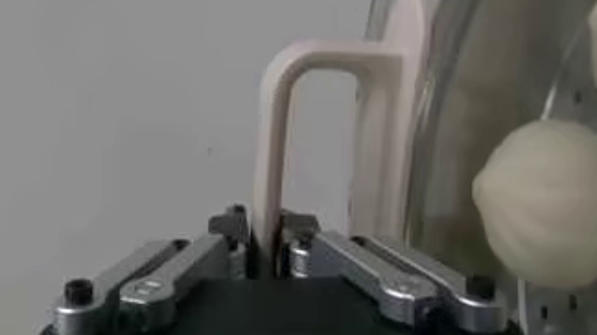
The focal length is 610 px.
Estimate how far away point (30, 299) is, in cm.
55.8
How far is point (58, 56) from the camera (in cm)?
51.8
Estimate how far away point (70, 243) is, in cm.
54.7
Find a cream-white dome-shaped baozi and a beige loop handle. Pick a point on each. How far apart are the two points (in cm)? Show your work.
Cream-white dome-shaped baozi: pixel (548, 184), depth ≈ 26.4 cm
Beige loop handle: pixel (384, 63), depth ≈ 22.1 cm
Difference across the image ≈ 9.8 cm
Depth difference = 26.4 - 22.1 = 4.3 cm
Total distance = √(difference across the image² + depth difference²) = √(9.8² + 4.3²) = 10.7 cm
